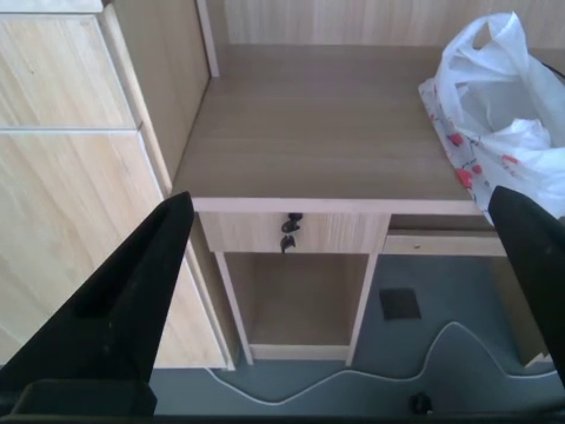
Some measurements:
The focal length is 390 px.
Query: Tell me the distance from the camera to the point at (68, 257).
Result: 25.2 in
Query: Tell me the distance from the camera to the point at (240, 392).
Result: 39.4 in
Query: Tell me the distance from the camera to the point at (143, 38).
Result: 17.4 in
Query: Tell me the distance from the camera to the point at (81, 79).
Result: 16.3 in
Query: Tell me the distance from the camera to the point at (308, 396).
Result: 38.8 in
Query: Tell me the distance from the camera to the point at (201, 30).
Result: 26.8 in
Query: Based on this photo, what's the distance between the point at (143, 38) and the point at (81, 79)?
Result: 3.3 in
